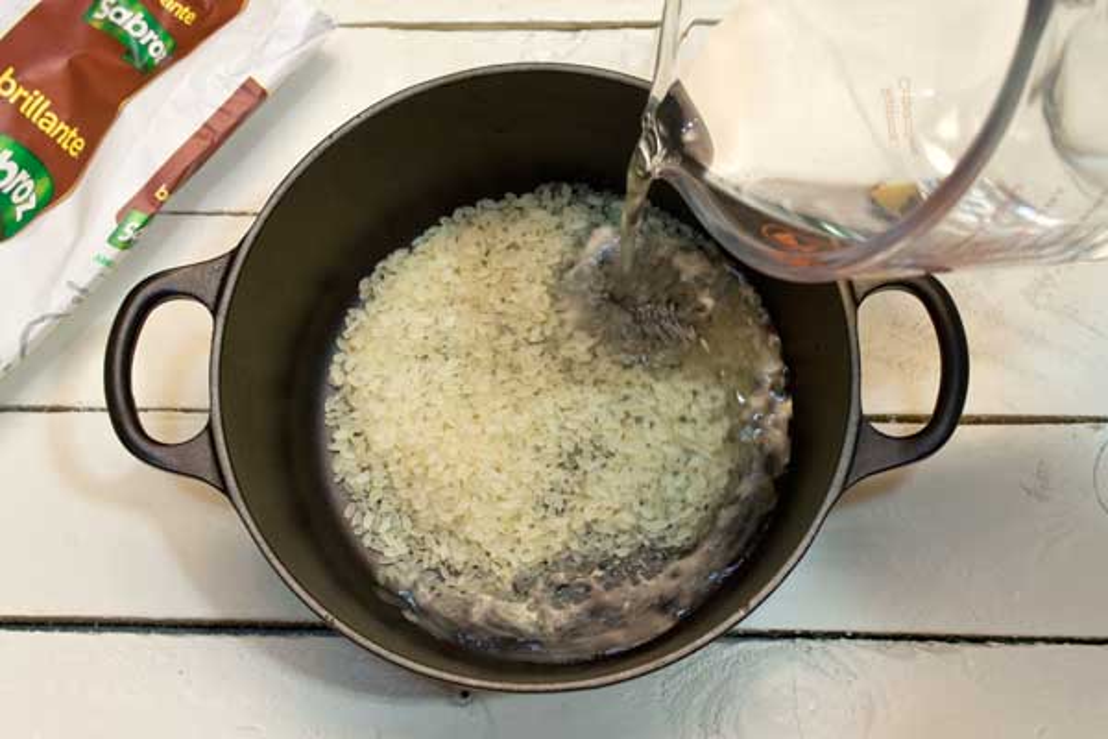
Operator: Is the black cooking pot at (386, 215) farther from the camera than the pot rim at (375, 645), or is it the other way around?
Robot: The black cooking pot.
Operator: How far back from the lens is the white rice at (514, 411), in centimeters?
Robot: 68.0 cm.
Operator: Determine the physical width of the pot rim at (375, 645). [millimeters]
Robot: 223 mm.
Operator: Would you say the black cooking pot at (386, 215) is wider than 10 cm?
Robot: Yes.
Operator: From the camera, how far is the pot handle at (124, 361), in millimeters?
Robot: 608 mm.
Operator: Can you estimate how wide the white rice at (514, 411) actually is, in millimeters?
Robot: 188 mm.
